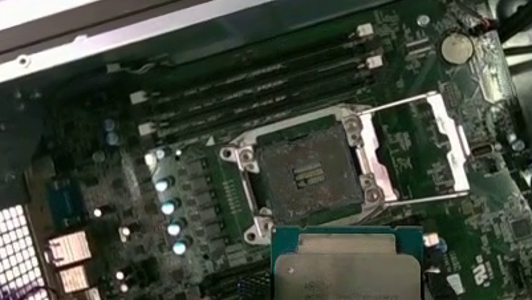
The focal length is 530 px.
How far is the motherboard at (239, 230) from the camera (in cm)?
32.7
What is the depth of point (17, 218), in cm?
29.7
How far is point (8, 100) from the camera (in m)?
0.268
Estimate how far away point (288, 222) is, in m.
0.335
